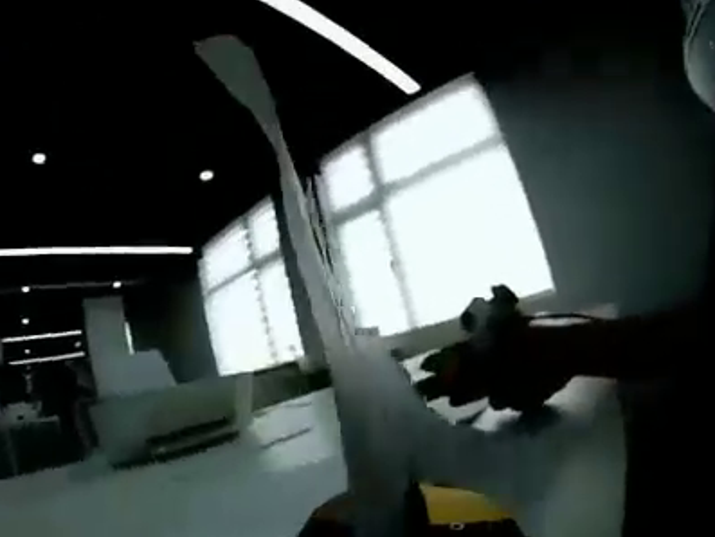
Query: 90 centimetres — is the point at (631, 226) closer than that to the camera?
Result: Nope
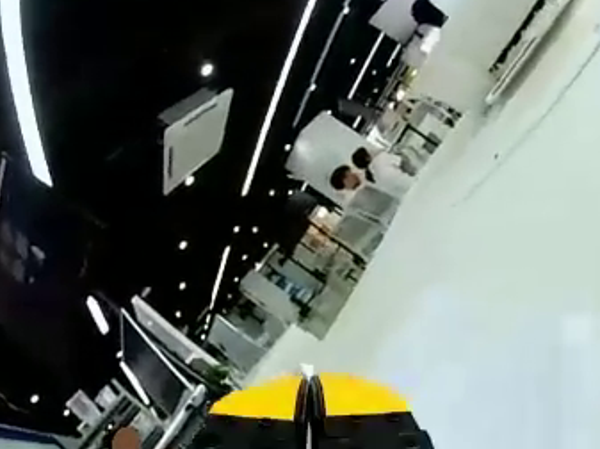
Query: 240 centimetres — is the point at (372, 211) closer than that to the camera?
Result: Nope
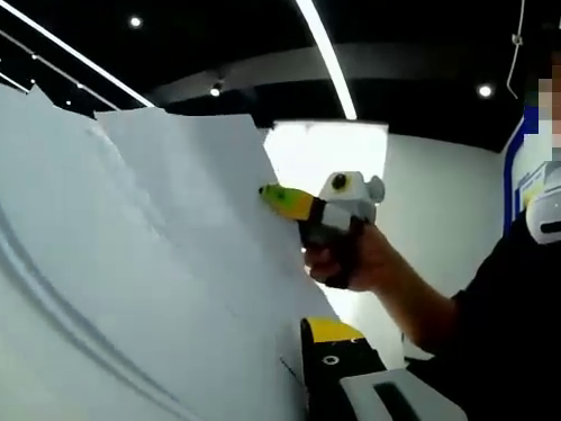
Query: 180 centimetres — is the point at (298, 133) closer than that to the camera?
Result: Nope
